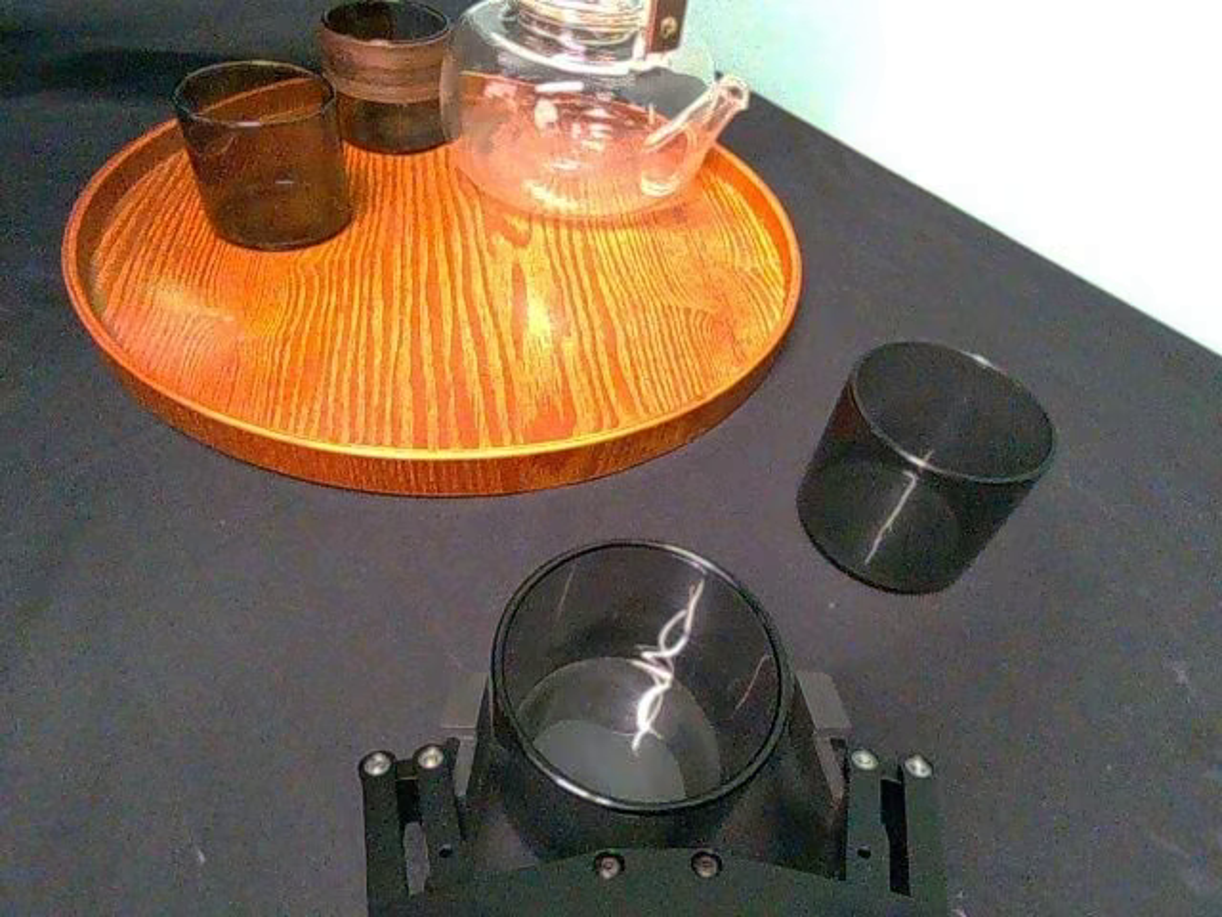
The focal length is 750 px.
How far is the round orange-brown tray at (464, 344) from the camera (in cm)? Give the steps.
Physical size ≈ 28.0 cm
Opposite edges: (71, 298), (786, 330)
Apparent size = √((786 - 71)² + (330 - 298)²) = 716 px
Depth = focal length · physical size / apparent size = 750 · 28.0 / 716 = 29.3 cm
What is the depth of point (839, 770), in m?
0.154
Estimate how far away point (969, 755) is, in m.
0.217
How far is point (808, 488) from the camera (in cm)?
26.6
